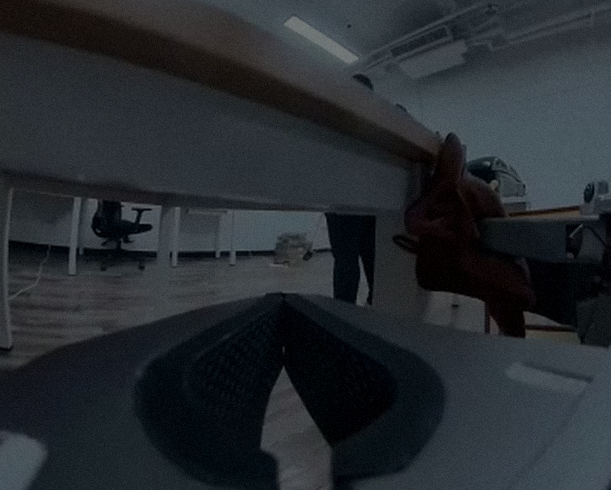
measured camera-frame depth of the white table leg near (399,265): 258 mm
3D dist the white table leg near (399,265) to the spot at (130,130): 251 mm
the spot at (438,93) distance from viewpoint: 3095 mm
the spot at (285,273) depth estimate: 2945 mm
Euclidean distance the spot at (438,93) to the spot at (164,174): 4208 mm
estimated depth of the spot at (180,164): 98 mm
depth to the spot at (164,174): 95 mm
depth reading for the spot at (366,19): 2562 mm
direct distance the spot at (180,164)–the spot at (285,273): 2875 mm
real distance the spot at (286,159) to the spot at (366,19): 3941 mm
